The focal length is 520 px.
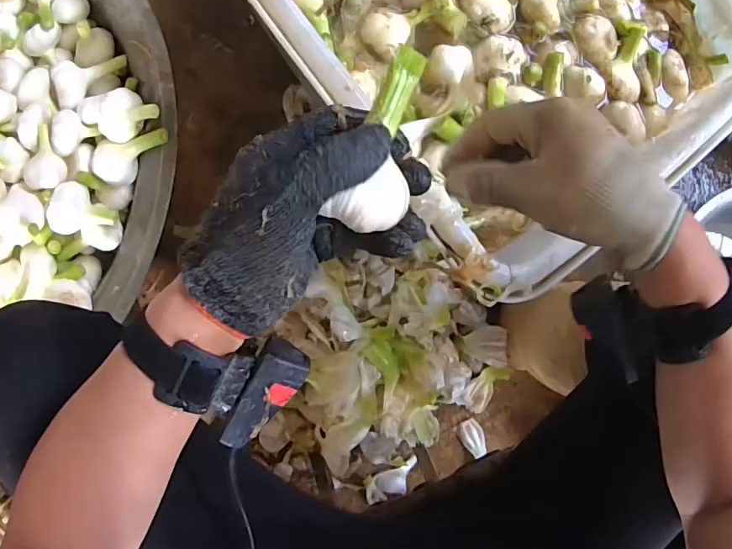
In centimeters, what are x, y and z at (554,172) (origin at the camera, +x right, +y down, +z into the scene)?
(10.0, -5.3, 25.6)

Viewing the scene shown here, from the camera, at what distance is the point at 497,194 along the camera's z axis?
0.28m

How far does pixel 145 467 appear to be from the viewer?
25.8cm

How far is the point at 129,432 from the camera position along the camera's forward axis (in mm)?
245

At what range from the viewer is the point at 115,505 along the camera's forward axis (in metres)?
0.25

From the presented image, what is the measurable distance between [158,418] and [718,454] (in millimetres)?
320

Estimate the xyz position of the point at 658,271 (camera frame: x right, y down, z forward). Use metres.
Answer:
(0.154, 0.000, 0.241)

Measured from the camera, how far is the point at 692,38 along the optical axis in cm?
50.2

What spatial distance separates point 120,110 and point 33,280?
0.24 metres

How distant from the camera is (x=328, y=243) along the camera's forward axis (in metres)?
0.30

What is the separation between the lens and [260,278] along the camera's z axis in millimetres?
241

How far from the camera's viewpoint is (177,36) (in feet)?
2.32

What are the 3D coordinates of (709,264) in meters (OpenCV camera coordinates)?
(0.185, -0.002, 0.233)

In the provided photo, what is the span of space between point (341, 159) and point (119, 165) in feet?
1.40

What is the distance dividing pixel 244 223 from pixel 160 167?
1.256 ft

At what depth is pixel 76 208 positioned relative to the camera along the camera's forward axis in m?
0.53
